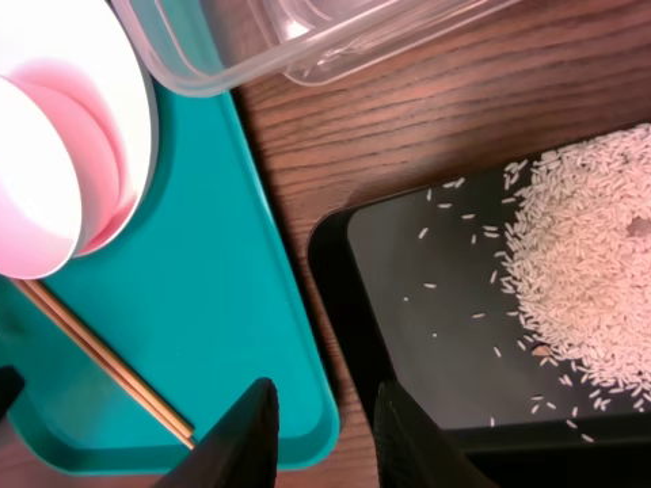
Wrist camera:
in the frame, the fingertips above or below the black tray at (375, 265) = below
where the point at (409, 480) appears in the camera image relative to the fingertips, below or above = below
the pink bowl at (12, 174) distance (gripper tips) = 304 millimetres
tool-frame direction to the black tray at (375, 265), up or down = down
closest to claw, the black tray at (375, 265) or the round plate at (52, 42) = the black tray
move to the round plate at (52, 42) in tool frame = 163 millimetres to the left, 72 millimetres up and 211 millimetres forward
